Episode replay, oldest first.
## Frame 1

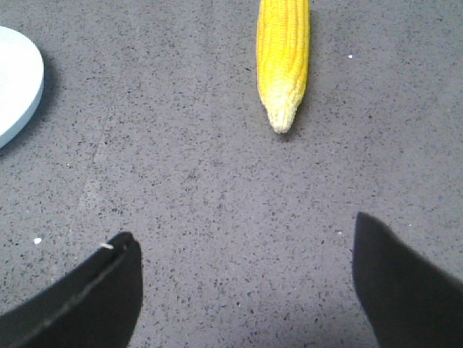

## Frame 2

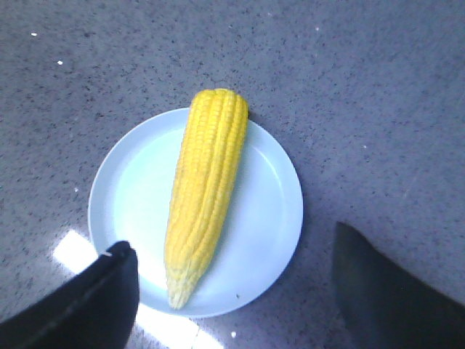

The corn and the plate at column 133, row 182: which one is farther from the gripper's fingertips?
The plate.

